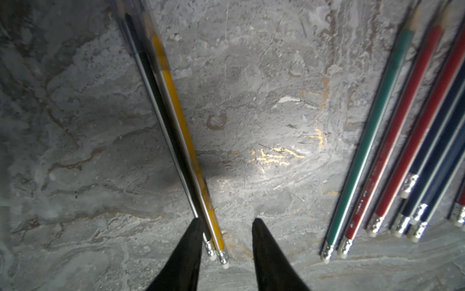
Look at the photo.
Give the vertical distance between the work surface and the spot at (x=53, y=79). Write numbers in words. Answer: zero centimetres
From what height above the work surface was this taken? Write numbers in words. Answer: eleven centimetres
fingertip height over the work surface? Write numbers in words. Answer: three centimetres
